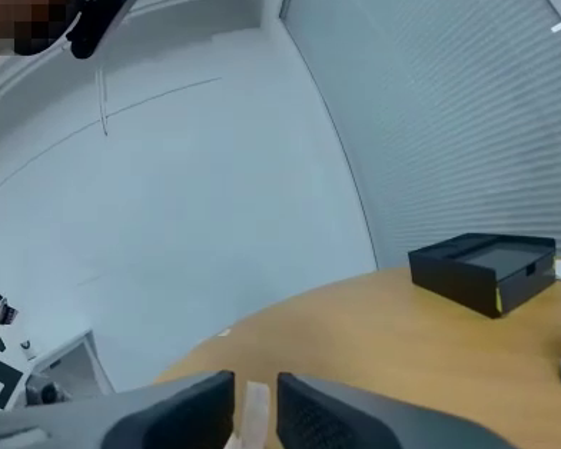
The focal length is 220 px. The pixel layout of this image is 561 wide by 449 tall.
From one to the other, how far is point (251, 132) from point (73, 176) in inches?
52.35

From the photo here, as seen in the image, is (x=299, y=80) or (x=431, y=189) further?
(x=299, y=80)

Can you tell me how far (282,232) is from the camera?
1.388m

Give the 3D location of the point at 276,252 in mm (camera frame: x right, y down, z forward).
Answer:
(-22, 177, 1367)

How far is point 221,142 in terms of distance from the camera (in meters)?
1.394

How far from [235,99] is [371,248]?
52.91 inches

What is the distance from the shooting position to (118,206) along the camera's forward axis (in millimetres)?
1218

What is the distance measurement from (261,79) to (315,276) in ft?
4.874

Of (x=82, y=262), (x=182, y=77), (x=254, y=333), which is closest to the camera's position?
(x=254, y=333)

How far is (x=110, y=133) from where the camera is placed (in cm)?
126.6

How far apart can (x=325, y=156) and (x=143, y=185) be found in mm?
1231

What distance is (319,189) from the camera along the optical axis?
1.464m

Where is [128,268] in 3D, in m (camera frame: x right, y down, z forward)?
(-0.994, 0.255, 1.179)

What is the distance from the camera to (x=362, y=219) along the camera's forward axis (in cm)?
122.0

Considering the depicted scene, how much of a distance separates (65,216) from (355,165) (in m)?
1.956

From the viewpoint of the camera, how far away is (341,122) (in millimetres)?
1179

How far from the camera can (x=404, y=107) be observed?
30.25 inches

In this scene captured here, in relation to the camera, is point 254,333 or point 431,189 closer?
point 254,333

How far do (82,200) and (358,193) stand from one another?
1.820 meters

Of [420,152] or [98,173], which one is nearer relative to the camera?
[420,152]

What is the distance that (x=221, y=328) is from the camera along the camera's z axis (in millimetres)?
1242

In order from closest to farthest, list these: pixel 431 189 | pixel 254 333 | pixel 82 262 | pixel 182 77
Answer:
pixel 254 333 → pixel 431 189 → pixel 82 262 → pixel 182 77

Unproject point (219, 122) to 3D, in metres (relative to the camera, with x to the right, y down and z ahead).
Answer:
(-0.400, -0.713, 1.411)
